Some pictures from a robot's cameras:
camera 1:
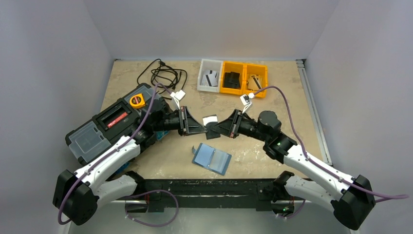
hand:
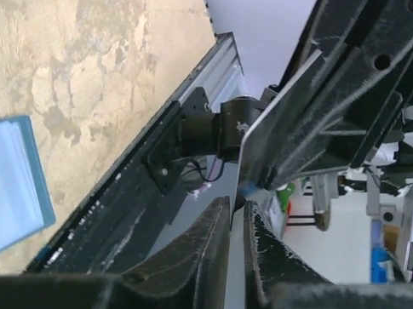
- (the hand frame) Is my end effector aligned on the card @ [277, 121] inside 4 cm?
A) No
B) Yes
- B
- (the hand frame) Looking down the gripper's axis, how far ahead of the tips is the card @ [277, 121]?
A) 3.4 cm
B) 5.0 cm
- A
